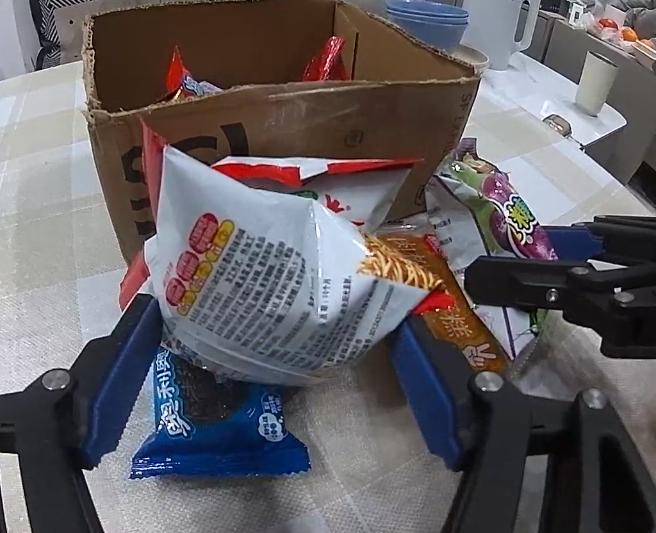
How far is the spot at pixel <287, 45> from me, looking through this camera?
about 11.4 inches
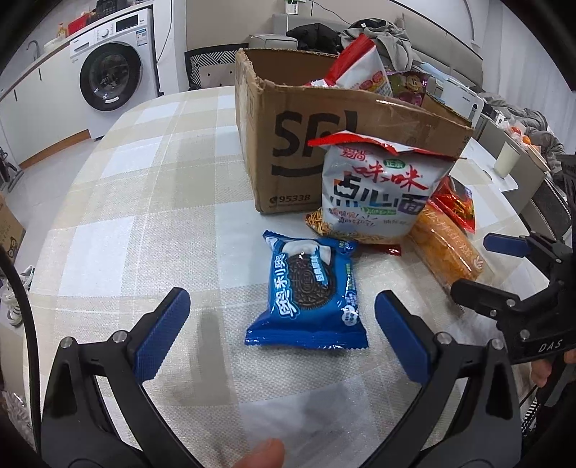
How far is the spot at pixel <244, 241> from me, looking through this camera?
about 7.2 inches
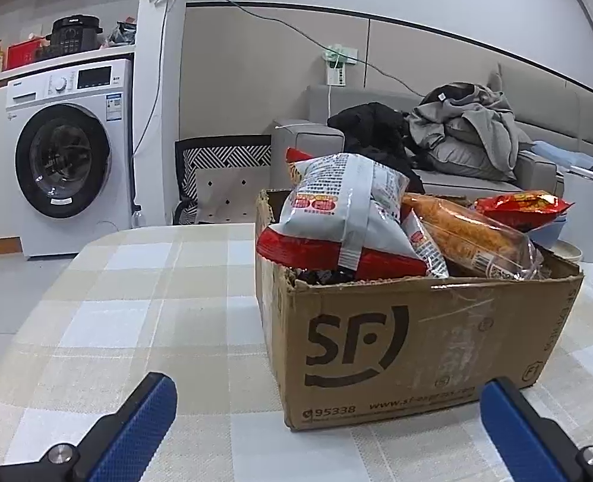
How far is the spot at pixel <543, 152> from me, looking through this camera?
about 80.6 inches
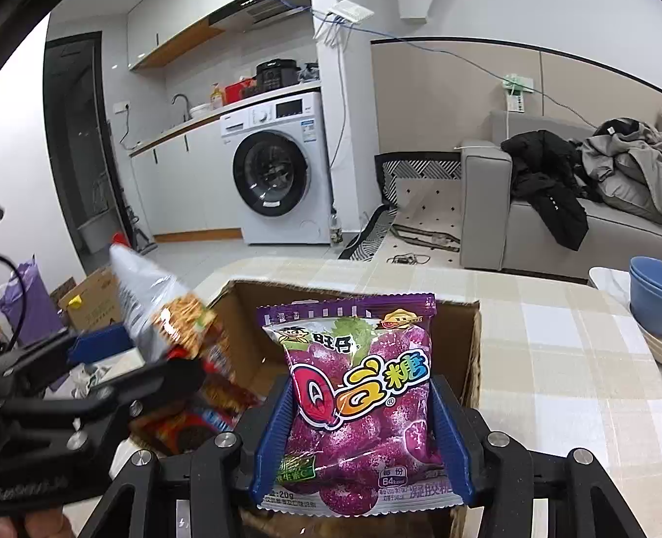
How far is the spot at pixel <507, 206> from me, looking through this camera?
about 42.4 inches
